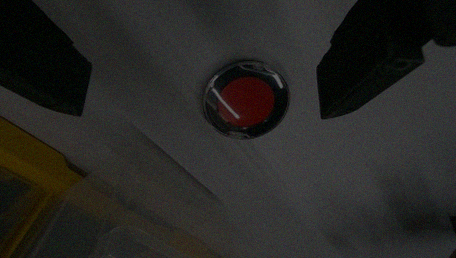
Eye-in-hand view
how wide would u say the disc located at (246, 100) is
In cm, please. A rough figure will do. approximately 6 centimeters
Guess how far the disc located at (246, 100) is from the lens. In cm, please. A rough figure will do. approximately 17 centimeters
